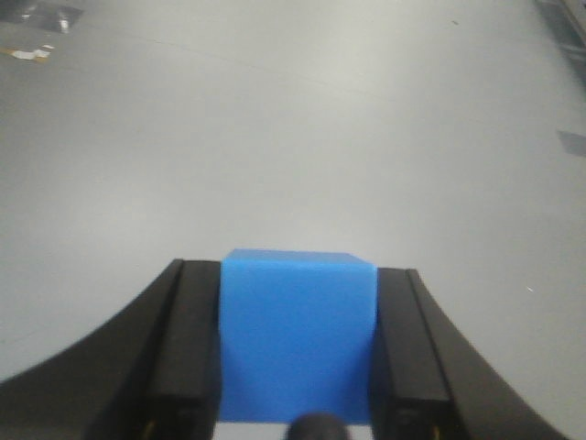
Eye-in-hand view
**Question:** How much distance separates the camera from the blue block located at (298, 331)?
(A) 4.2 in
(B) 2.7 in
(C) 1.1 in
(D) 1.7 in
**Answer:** A

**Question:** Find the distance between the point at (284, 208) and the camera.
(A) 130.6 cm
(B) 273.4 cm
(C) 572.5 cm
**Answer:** A

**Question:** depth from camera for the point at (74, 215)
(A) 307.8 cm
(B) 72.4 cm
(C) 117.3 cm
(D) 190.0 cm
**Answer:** C

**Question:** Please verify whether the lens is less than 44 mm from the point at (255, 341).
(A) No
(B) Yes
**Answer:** A

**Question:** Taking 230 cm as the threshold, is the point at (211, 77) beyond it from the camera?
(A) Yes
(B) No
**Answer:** B

